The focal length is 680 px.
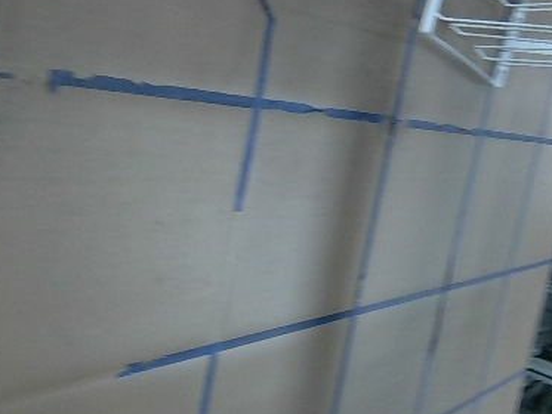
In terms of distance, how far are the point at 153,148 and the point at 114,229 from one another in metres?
0.07

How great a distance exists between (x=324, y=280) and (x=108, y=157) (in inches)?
13.29

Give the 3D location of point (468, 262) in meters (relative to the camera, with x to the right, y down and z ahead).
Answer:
(0.300, 0.087, 1.060)

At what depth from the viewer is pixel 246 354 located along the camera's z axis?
710 millimetres

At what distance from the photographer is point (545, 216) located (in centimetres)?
126.5

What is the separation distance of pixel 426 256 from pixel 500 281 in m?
0.29

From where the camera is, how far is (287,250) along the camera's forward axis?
71.7 cm

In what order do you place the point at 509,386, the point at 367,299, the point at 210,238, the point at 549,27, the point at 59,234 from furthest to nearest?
the point at 509,386, the point at 549,27, the point at 367,299, the point at 210,238, the point at 59,234

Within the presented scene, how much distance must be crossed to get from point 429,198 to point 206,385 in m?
0.41

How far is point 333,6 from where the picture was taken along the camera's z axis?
674 millimetres

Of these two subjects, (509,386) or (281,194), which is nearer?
(281,194)

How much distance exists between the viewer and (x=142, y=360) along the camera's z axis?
1.988 ft

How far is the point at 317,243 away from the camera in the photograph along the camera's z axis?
75.5 cm

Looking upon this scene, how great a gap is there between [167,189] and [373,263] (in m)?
0.36

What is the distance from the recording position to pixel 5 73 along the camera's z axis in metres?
0.45

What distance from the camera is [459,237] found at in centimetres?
101.4

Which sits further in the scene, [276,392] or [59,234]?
[276,392]

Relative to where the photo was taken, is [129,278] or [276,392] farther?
[276,392]

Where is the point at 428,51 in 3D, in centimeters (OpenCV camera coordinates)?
(18.5, -19.0, 82.2)

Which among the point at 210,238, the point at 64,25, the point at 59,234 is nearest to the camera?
the point at 64,25

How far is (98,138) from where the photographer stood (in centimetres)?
51.6

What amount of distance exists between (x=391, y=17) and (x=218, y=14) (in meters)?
0.26

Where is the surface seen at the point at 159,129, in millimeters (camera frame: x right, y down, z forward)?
(-94, -63, 555)
